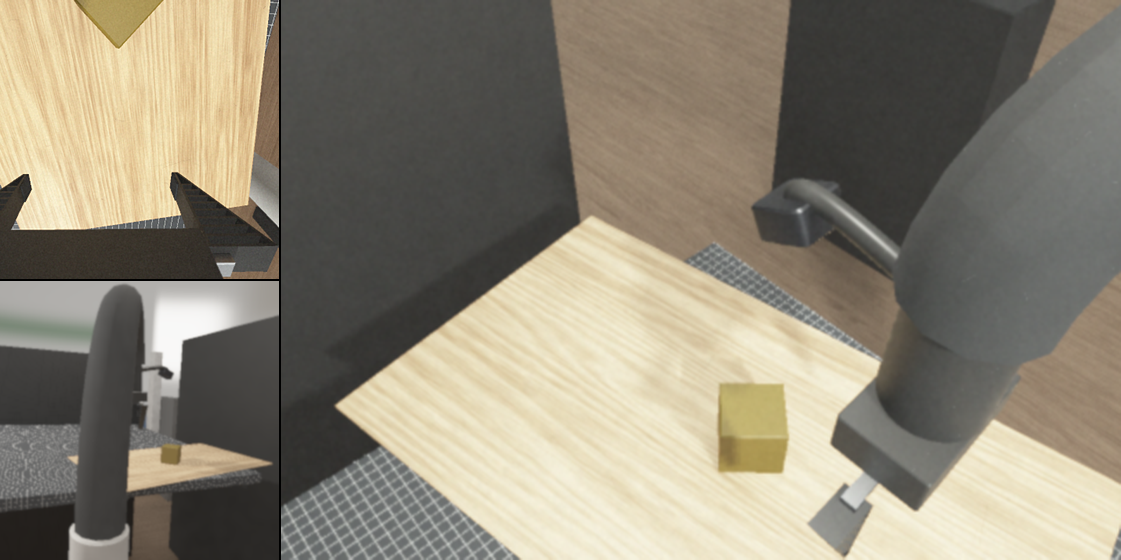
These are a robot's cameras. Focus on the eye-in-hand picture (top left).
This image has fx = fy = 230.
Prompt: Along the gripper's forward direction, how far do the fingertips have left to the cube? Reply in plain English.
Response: The approach-axis offset between the TCP and the cube is 6.6 centimetres.

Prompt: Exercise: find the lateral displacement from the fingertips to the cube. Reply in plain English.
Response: Taken left-right from the claw, the cube is located 1.3 centimetres right.

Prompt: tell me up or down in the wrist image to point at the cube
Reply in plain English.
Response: In the camera picture, the jaws need to travel toward the cube by going up.

